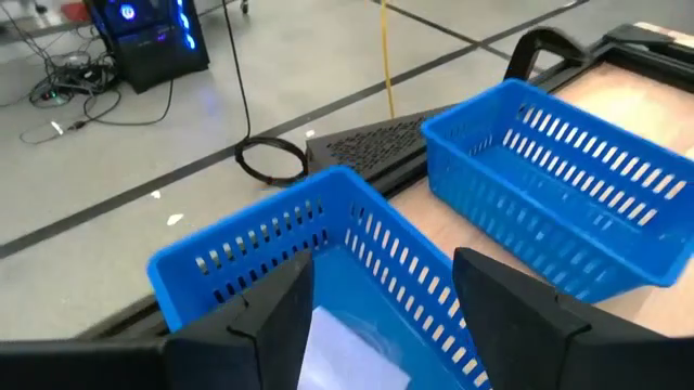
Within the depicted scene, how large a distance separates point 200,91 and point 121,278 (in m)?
1.159

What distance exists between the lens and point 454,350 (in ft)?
0.565

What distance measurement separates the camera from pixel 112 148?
1.594 m

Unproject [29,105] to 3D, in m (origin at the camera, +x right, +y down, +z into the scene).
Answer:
(-1.676, -0.489, 1.819)

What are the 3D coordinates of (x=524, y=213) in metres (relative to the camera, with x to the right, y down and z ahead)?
(0.098, 0.008, 0.197)

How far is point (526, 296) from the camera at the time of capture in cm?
7.2

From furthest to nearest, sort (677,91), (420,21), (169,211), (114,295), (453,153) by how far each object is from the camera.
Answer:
(420,21) > (169,211) > (114,295) > (677,91) > (453,153)

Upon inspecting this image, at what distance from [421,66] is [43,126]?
2.065 metres

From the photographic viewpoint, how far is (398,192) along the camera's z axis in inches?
10.38

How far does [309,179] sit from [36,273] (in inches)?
56.49

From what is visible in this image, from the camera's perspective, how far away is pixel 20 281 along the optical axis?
1.141 meters

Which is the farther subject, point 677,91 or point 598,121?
point 677,91

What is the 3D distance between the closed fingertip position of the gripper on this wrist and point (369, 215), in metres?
0.085

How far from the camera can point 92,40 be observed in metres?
2.002

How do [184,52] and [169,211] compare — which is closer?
[169,211]

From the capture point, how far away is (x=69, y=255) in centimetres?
120.8

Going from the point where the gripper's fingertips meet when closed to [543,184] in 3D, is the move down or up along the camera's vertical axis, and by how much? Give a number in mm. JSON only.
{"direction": "up", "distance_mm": 30}

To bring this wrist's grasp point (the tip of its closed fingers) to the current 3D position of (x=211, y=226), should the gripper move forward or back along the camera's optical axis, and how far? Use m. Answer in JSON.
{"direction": "forward", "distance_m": 0.060}

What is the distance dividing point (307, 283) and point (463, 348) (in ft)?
0.422

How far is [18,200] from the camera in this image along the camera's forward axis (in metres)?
1.373

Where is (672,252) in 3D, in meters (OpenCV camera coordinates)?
(0.162, 0.027, 0.174)

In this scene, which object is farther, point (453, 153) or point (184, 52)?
point (184, 52)

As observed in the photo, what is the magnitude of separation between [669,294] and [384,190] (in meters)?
0.188

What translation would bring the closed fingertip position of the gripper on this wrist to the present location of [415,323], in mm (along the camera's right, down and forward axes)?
(26, 49, 81)

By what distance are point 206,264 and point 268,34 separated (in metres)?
2.627

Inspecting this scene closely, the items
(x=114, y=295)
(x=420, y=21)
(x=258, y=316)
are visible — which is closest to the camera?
(x=258, y=316)

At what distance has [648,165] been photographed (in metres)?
0.228
